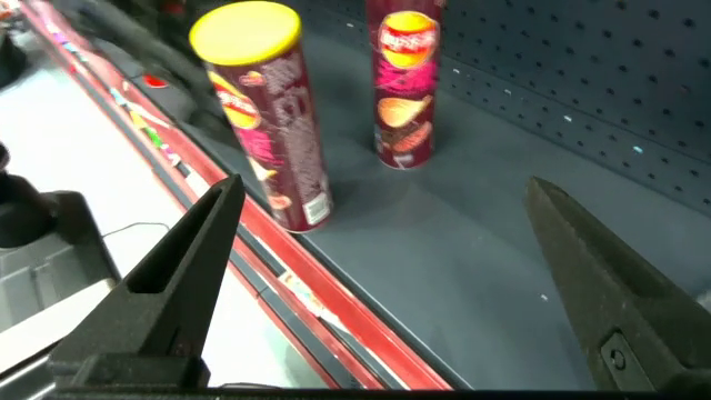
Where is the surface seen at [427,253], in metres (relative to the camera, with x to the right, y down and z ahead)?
(0.073, 0.052, 0.365)

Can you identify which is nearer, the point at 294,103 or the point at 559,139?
the point at 294,103

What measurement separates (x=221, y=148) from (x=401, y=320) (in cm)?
32.4

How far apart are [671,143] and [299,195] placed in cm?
36.0

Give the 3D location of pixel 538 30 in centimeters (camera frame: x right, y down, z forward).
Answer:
(19.1, -17.7, 38.2)

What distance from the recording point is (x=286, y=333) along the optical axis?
3.940 ft

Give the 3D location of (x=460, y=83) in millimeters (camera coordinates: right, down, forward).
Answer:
(143, -156, 493)

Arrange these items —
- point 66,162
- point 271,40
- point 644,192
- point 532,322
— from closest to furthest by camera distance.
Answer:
point 271,40
point 532,322
point 644,192
point 66,162

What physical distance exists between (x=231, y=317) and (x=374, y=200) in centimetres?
108.2

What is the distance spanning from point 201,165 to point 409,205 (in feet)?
0.941

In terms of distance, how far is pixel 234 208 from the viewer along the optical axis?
115 millimetres

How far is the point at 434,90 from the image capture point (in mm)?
360

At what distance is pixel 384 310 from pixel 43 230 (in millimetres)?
497

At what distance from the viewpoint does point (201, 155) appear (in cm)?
49.0

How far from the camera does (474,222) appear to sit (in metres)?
0.383

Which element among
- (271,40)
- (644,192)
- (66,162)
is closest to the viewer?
(271,40)

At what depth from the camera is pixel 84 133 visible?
1.925 meters

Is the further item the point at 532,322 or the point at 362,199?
the point at 362,199

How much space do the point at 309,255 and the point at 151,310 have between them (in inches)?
12.17

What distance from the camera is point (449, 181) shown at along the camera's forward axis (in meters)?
0.419

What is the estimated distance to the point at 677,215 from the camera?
14.58 inches

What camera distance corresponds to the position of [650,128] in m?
0.361

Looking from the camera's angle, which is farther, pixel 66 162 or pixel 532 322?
pixel 66 162
